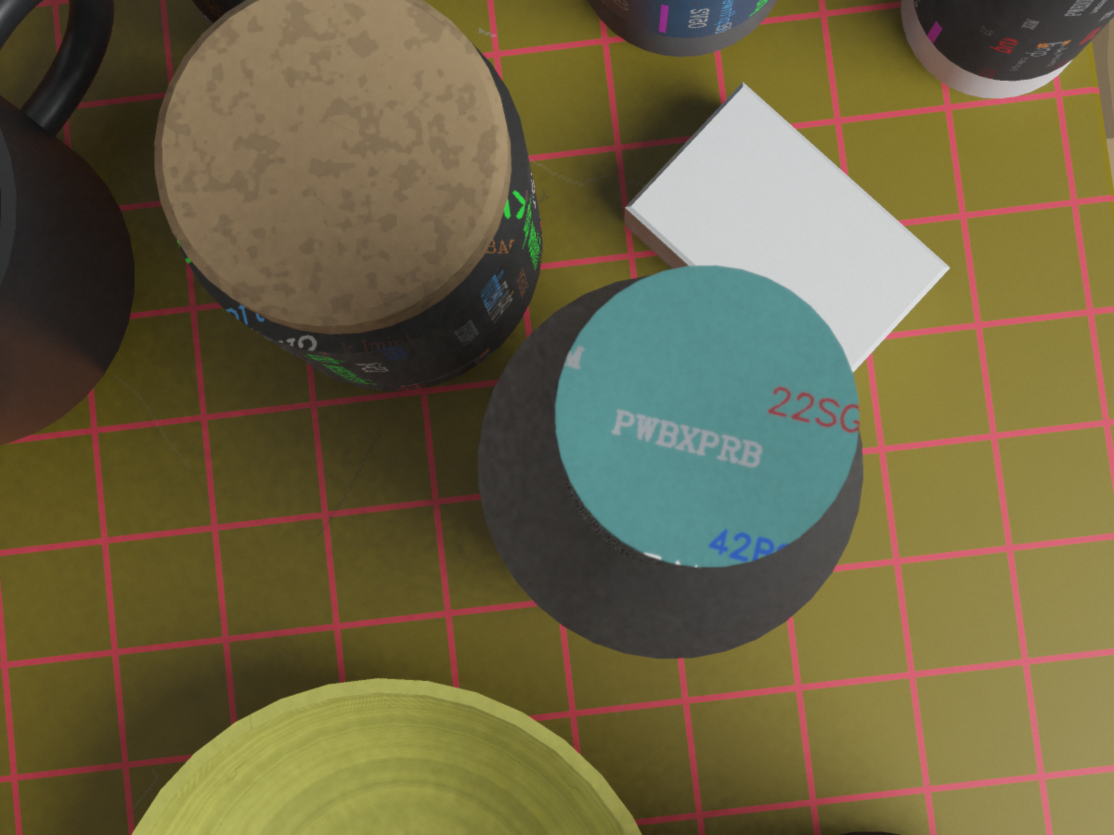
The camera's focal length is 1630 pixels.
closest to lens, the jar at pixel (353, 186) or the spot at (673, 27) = jar at pixel (353, 186)
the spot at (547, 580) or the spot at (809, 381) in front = spot at (809, 381)
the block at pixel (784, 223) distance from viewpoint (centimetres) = 37.3
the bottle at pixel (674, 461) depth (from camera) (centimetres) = 16.1
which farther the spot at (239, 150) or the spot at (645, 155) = spot at (645, 155)
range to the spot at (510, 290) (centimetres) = 34.6
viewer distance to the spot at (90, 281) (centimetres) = 36.6
